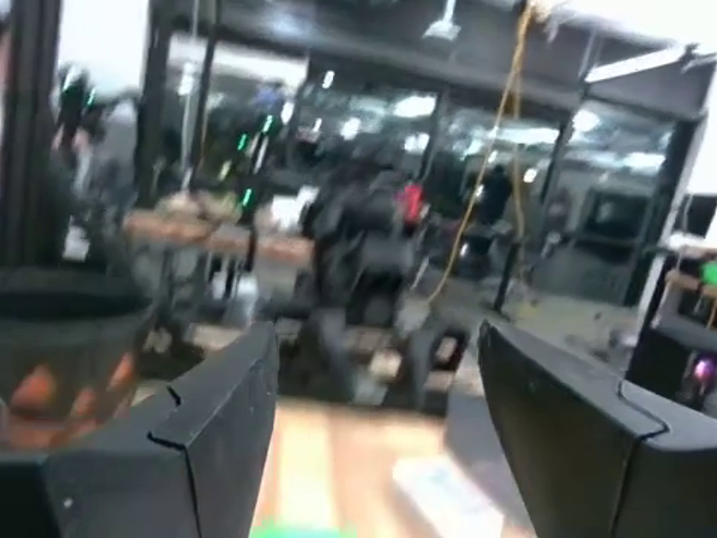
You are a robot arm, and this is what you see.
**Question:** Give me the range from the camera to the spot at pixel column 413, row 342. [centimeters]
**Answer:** 42.2 cm

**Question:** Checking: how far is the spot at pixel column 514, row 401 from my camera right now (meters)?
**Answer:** 0.089 m

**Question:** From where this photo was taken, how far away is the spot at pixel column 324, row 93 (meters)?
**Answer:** 4.042 m

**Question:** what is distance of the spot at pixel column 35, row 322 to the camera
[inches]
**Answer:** 18.2 in

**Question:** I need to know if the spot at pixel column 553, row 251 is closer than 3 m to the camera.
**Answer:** no

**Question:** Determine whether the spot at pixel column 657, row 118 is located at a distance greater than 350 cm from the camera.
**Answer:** yes

